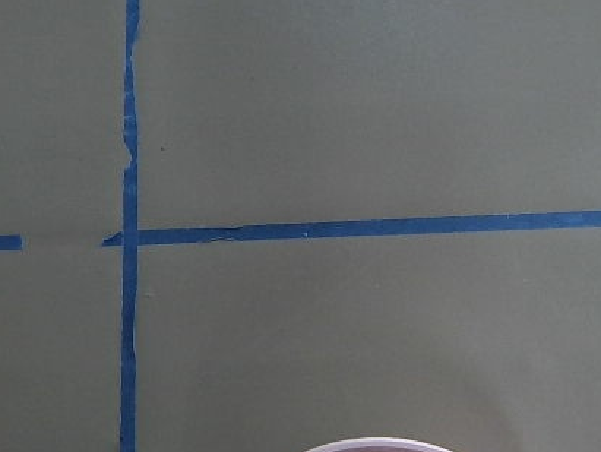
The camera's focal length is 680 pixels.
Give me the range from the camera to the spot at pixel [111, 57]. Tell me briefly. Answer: I'd estimate 46cm.
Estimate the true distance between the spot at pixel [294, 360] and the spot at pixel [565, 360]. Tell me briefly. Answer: About 17cm apart.
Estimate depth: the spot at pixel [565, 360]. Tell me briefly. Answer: The camera is 41cm from the spot at pixel [565, 360].
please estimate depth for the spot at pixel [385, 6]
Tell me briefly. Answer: Roughly 44cm from the viewpoint.
